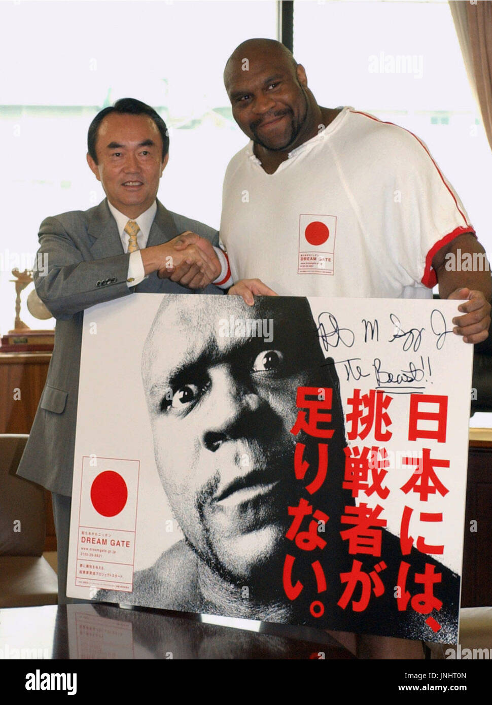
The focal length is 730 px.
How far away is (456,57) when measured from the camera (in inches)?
165

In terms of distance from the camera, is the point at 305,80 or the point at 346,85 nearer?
the point at 305,80

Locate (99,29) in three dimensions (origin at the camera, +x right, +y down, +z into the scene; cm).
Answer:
(-83, -183, 413)

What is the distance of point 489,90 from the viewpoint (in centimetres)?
404

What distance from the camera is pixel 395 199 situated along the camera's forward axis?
1572mm

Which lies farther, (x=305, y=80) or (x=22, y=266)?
(x=22, y=266)

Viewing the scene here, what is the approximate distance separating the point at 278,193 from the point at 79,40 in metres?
2.97

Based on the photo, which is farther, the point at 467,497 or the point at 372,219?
the point at 467,497

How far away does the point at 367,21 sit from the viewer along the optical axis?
4195 mm

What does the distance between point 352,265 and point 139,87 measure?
298 centimetres

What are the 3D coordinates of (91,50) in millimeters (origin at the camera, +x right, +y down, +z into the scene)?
(-876, -1705, 4113)

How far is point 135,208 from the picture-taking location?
1753mm

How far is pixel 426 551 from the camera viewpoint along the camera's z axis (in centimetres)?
122

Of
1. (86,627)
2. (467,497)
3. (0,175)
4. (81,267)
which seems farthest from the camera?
(0,175)

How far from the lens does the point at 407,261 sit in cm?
159

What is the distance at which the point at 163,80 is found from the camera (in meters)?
4.15

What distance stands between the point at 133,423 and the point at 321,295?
536 mm

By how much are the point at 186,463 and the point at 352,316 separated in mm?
403

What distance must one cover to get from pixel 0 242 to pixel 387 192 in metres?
3.05

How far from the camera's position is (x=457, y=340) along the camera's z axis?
1238mm

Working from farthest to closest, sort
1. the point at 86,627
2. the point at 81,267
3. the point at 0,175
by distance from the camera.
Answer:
the point at 0,175, the point at 81,267, the point at 86,627

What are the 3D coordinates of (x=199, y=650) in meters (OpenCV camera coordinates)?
(-0.07, 0.47, 1.15)

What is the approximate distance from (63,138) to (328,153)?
286cm
